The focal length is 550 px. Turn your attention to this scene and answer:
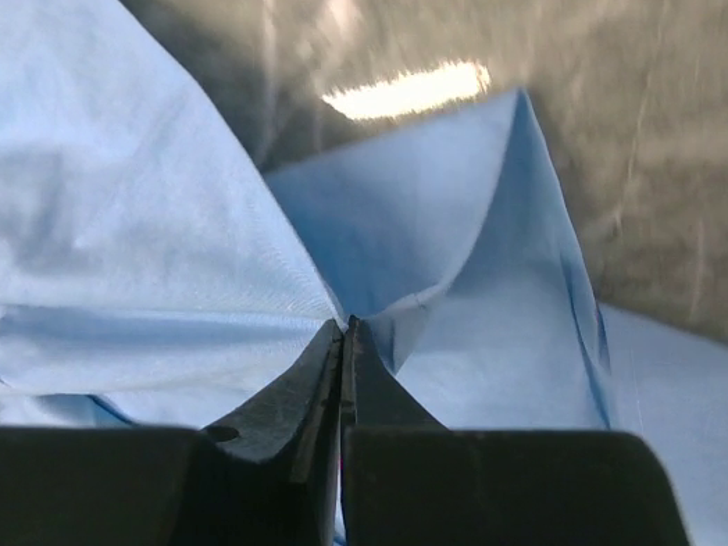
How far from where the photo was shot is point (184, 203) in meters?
0.204

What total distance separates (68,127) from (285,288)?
0.112 metres

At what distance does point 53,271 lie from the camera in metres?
0.233

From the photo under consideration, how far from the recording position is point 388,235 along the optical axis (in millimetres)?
188

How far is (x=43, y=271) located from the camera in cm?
23.5

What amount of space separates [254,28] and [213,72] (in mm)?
24

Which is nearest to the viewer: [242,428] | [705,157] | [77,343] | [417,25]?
[242,428]

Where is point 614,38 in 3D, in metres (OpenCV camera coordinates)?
(0.066, -0.062, 0.143)

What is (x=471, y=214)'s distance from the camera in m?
0.172

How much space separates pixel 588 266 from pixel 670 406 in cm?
5.0

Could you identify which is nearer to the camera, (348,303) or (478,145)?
(478,145)

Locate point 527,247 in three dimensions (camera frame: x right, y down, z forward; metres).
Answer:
(0.051, -0.008, 0.169)

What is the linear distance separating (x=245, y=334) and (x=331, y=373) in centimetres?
11.4

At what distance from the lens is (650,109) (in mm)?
144

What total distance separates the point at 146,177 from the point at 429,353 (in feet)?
0.411

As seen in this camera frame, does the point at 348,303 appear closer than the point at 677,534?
No

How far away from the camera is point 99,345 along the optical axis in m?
0.238

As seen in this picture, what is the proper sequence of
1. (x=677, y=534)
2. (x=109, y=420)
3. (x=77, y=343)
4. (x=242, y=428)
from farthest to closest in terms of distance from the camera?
1. (x=109, y=420)
2. (x=77, y=343)
3. (x=242, y=428)
4. (x=677, y=534)

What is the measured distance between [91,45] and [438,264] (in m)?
0.155

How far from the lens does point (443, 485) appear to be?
0.105 ft

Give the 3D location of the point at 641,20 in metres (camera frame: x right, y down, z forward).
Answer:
(0.072, -0.065, 0.139)

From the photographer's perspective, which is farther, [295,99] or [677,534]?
[295,99]

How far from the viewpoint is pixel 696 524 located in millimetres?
171
